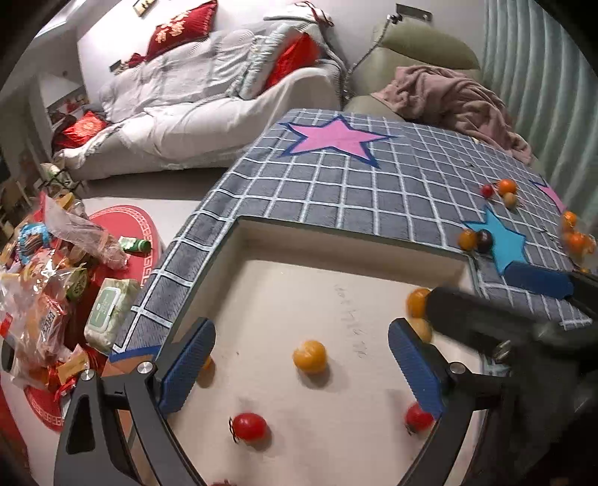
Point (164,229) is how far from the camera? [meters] ~1.05 m.
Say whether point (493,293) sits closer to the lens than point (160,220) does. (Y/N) Y.
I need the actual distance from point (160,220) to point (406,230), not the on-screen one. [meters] ~1.26 m.
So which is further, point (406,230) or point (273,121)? Point (273,121).
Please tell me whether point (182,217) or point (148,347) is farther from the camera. Point (182,217).
